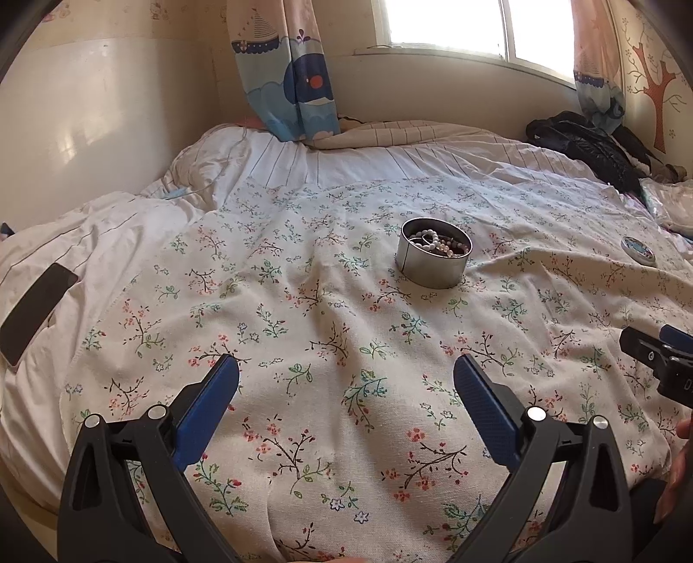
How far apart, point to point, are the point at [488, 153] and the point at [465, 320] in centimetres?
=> 75.4
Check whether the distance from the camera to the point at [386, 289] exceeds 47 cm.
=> No
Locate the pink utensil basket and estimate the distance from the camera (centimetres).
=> Not in view
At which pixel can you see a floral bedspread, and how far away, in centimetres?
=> [329, 329], 28.0 cm
